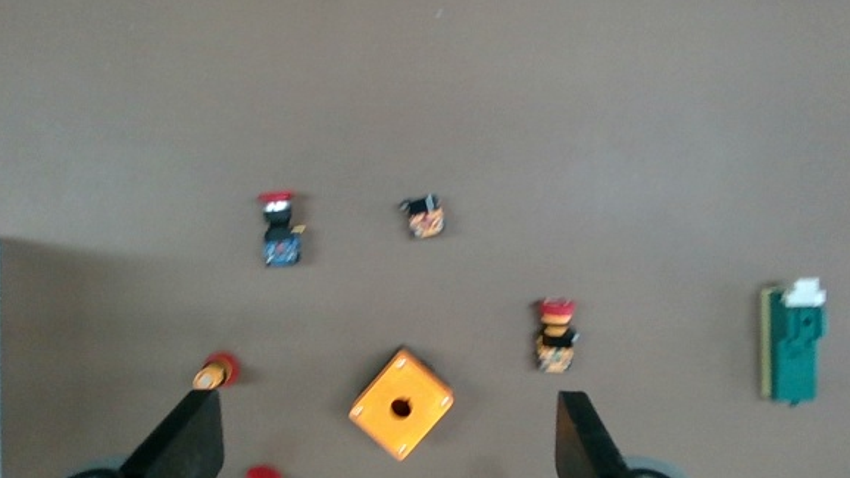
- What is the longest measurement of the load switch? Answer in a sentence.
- It's about 13.3 cm long.
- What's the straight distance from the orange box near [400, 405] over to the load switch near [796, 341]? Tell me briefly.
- Straight line: 42.2 cm.
